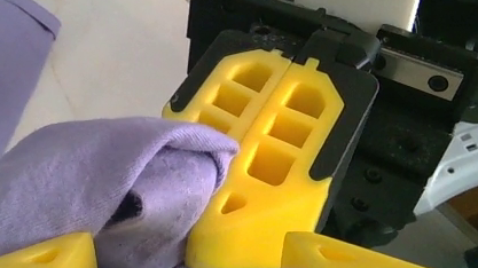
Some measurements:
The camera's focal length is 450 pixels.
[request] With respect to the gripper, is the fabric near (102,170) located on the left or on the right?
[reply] Left
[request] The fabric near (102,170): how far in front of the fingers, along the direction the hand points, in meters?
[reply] 0.008 m
